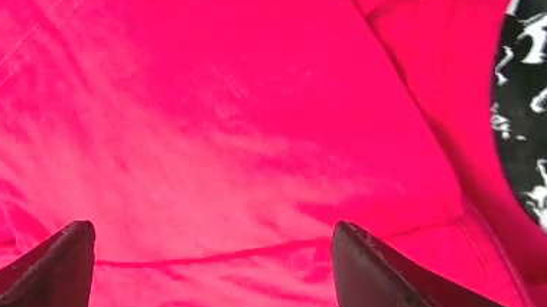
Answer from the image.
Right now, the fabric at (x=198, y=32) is nine centimetres from the gripper tips.
